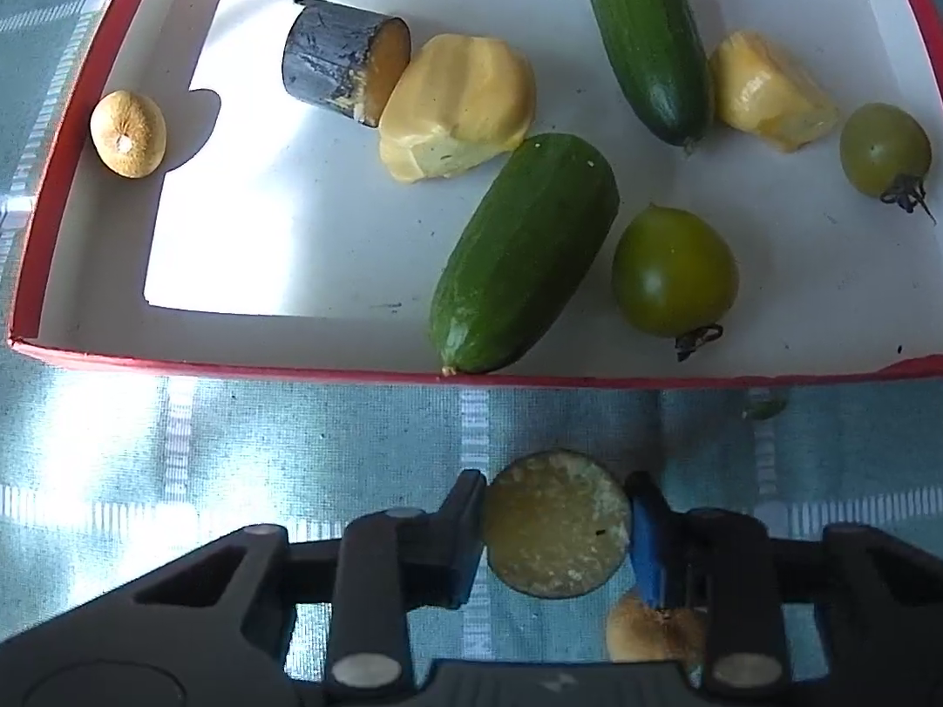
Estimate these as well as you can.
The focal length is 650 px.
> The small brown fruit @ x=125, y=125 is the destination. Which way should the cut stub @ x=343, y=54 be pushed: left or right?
left
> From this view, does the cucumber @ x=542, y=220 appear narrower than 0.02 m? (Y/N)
N.
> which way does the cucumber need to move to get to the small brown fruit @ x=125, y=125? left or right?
left
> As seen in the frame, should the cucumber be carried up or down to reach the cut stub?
up
